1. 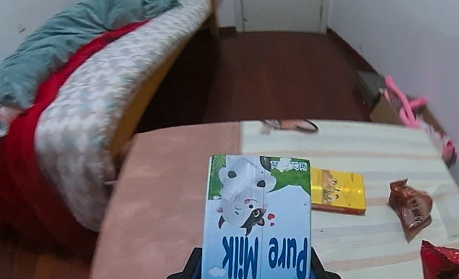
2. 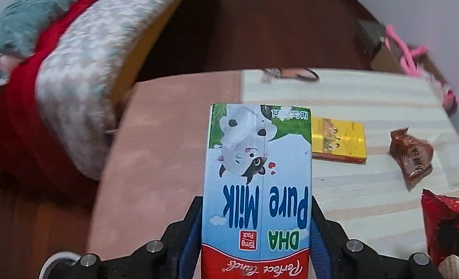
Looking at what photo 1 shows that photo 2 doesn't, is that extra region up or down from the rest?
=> Up.
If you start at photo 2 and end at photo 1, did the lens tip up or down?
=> Up.
